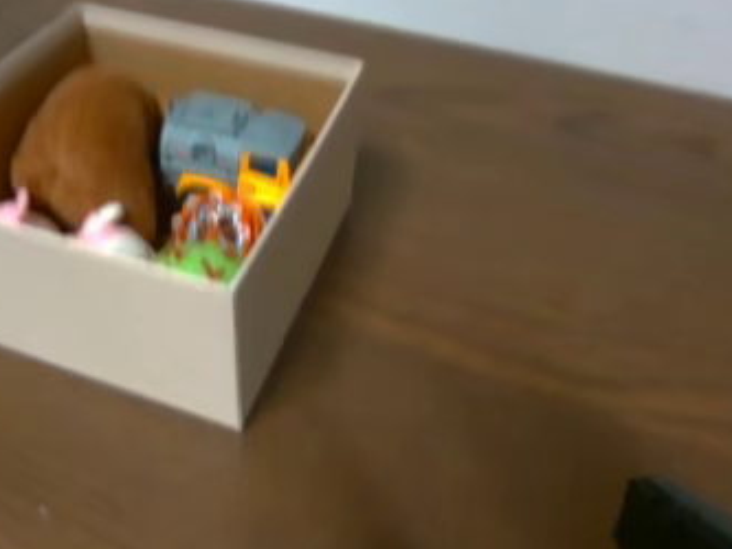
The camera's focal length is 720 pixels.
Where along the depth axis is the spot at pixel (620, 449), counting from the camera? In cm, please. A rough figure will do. 36 cm
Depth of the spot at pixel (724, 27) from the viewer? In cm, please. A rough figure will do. 57 cm
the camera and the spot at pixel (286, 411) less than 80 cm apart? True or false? true
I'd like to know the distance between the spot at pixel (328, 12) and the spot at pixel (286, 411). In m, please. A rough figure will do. 0.42 m
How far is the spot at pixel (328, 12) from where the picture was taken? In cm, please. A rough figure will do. 65 cm
